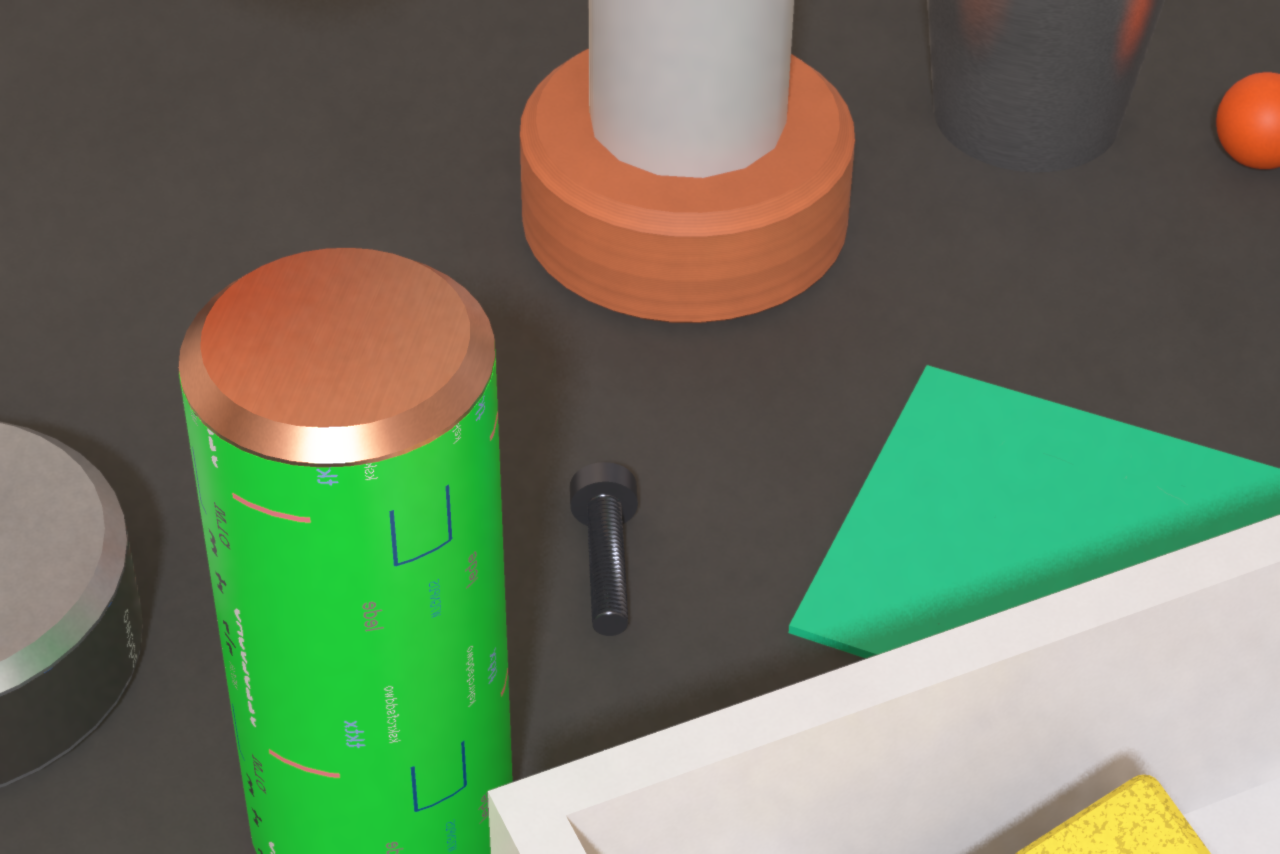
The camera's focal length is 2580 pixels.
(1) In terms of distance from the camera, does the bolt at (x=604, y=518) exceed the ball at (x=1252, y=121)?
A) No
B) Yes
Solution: A)
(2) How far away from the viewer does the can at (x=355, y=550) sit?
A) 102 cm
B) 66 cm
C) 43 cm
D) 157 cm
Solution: C)
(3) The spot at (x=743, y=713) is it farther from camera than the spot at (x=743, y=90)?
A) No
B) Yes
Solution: A)
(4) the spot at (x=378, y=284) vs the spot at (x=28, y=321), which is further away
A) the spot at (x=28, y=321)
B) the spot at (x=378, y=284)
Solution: A)
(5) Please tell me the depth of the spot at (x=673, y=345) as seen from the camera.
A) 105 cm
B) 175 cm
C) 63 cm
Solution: C)
